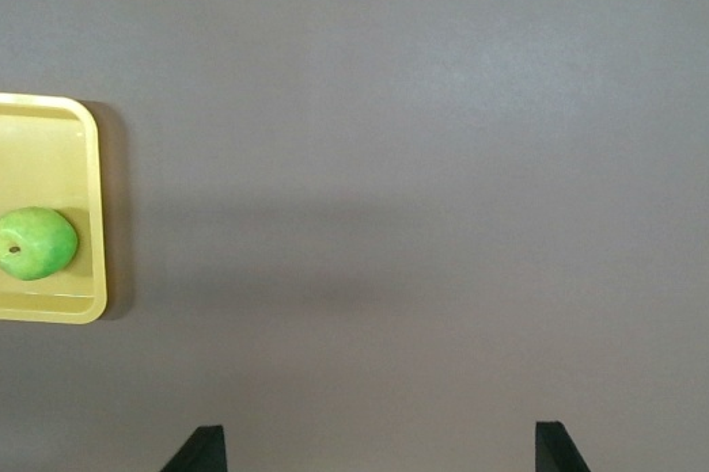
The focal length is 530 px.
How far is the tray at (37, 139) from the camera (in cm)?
62.0
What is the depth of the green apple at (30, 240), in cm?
55.9
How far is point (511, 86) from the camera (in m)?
0.590
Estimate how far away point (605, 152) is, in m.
0.605
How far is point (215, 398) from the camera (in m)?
0.676
